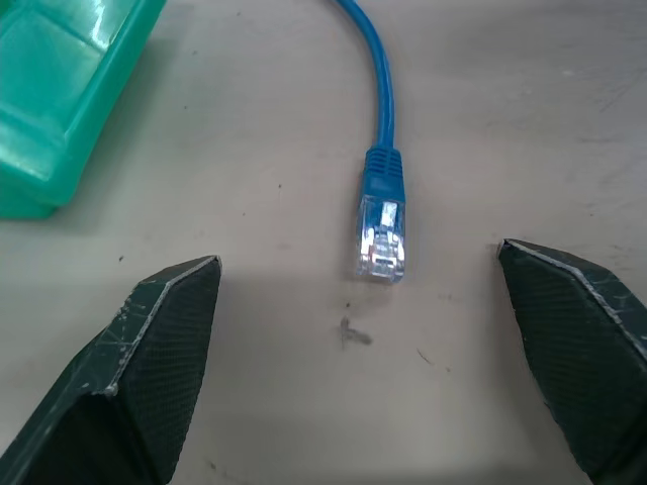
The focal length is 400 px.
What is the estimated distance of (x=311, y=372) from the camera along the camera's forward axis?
92 mm

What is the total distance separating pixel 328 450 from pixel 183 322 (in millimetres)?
41

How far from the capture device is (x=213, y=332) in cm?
9.7

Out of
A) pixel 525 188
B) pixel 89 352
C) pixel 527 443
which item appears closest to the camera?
pixel 89 352

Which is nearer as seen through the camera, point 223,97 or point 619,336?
point 619,336

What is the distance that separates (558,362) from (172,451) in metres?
0.07

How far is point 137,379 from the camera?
2.39 inches

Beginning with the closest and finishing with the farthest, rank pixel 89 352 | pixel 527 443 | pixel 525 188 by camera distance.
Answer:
pixel 89 352 < pixel 527 443 < pixel 525 188

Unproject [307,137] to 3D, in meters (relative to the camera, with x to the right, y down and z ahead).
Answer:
(-0.005, -0.032, 0.122)

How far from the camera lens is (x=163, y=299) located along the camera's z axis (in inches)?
2.76

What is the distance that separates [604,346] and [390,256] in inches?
1.81

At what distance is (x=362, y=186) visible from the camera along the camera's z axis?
0.10m

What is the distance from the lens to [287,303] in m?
0.10

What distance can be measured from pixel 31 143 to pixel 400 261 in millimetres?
92

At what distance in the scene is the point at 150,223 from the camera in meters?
0.11

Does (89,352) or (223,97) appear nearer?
(89,352)

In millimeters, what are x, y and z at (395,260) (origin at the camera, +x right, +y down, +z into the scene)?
(17, 4, 96)

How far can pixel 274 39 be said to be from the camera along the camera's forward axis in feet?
0.47

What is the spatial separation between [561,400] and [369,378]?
0.04 meters

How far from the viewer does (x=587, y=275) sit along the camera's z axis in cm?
7.1

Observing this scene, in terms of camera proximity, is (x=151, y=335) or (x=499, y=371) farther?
(x=499, y=371)

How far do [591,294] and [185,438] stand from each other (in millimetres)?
78

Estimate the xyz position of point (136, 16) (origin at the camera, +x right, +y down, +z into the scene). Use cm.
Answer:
(-5.4, -6.6, 11.4)
